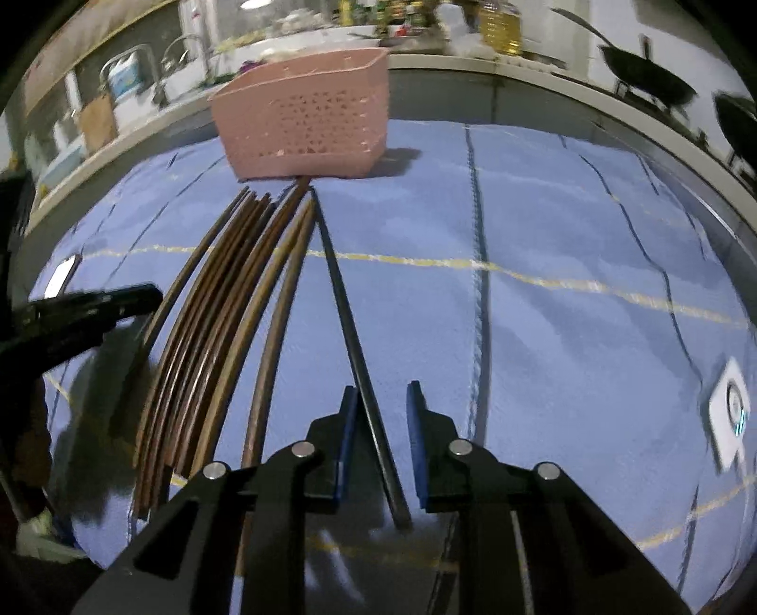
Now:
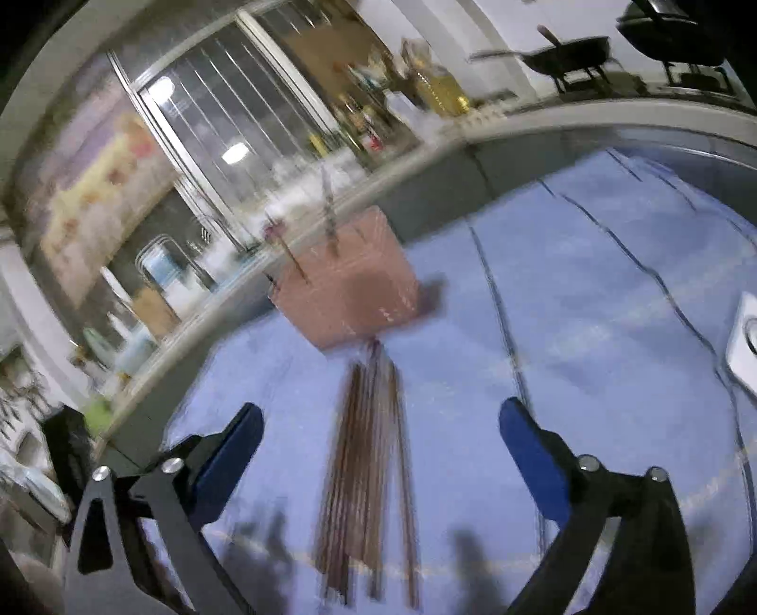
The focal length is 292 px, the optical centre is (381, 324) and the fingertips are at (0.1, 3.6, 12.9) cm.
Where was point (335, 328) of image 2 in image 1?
[266, 155]
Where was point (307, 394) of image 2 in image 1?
[196, 218]
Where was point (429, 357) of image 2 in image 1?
[368, 218]
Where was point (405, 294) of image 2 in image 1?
[368, 139]
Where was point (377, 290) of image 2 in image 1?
[337, 116]
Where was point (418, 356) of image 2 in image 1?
[353, 211]
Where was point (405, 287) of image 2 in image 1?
[371, 133]
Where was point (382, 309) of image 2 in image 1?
[332, 145]
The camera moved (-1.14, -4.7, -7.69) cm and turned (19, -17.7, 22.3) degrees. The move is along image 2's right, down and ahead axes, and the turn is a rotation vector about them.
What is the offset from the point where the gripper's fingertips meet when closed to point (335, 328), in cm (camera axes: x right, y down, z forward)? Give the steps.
Same point in image 1: (266, 155)
Lens distortion: too large to triangulate
Depth: about 36.1 cm
Right of the camera = (x - centre x) * depth / focal length = (335 - 381) * 36.1 / 292 = -5.7 cm
Down from the camera = (y - centre y) * depth / focal length = (328 - 324) * 36.1 / 292 = 0.5 cm
From the fingertips = (right, down, depth) - fingertips = (-5.7, 0.5, 36.1) - (0.1, 3.6, 12.9) = (-5.8, -3.1, 23.2) cm
Is that point where the fingertips would close? no
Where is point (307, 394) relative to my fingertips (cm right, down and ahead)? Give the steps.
Same point in image 1: (196, 218)
Lens distortion: too large to triangulate
Depth: about 35.1 cm
Right of the camera: about -9.2 cm
Down from the camera: about 8.8 cm
From the fingertips = (right, down, depth) - fingertips = (-9.2, 8.8, 35.1) - (0.1, 3.6, 12.9) = (-9.3, 5.2, 22.2) cm
Is that point where the fingertips would close? no
